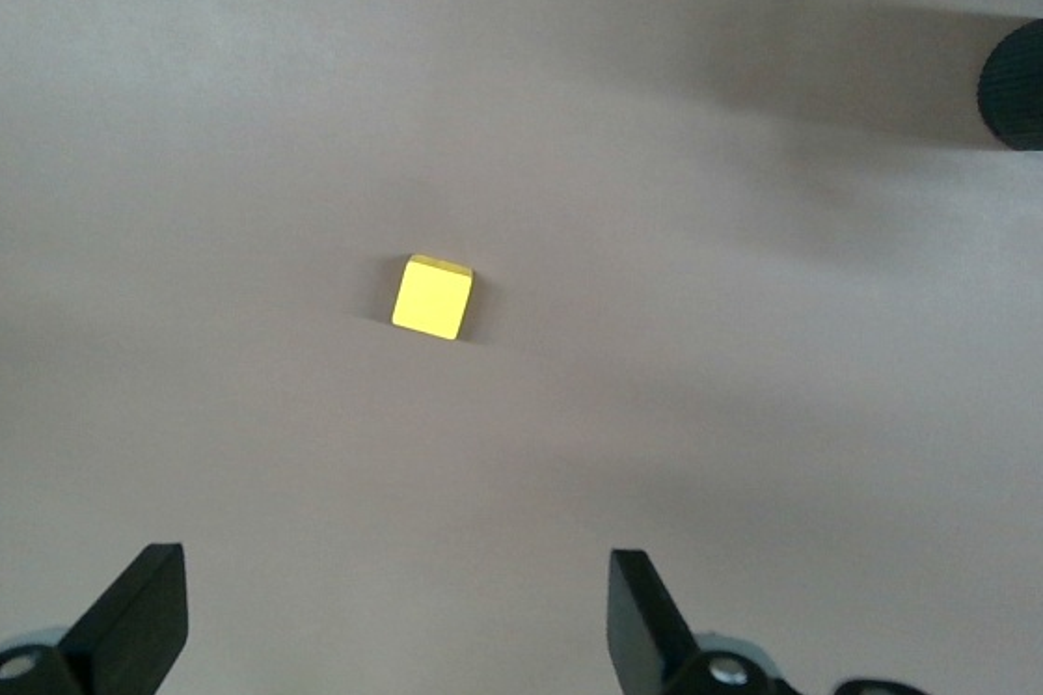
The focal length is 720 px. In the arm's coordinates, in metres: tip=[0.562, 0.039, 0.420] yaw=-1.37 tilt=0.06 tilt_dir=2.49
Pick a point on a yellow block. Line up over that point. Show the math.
Yellow block: at (433, 297)
Spot straight below the gripper: (455, 306)
Offset right in the image ≈ -0.016 m
Offset up in the image ≈ 0.007 m
Image right, in the arm's axes = (cos(yaw), sin(yaw)) = (cos(-1.37), sin(-1.37)) = (0.199, -0.980)
Image up, in the arm's axes = (-sin(yaw), cos(yaw)) = (0.980, 0.199)
Move = offset right × image right + offset up × image up = -0.016 × (0.199, -0.980) + 0.007 × (0.980, 0.199) = (0.004, 0.017) m
New position = tip + move = (0.562, 0.039) + (0.004, 0.017) = (0.566, 0.056) m
Distance to move = √(0.004² + 0.017²) = 0.017 m
Lined up before moving (within 0.02 m)? 0.017 < 0.02, so yes
